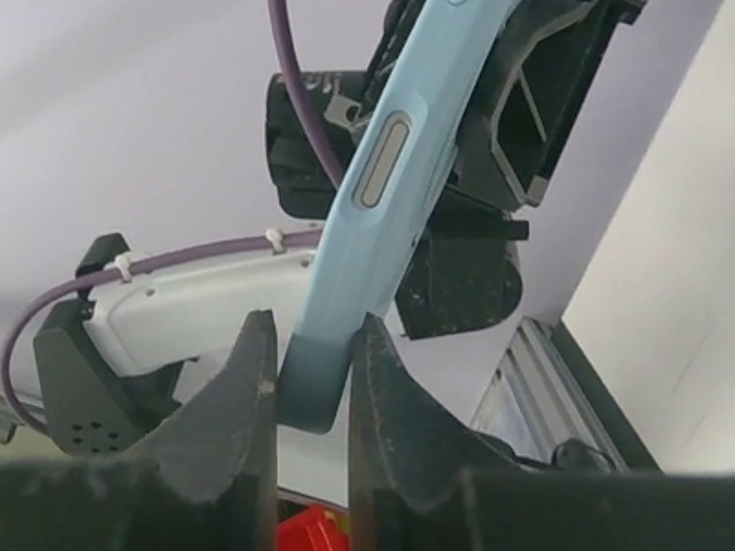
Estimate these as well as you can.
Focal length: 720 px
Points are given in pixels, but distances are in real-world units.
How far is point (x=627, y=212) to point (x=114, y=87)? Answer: 51.5 centimeters
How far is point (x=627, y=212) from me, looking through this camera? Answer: 68.3 centimeters
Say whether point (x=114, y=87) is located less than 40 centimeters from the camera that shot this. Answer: no
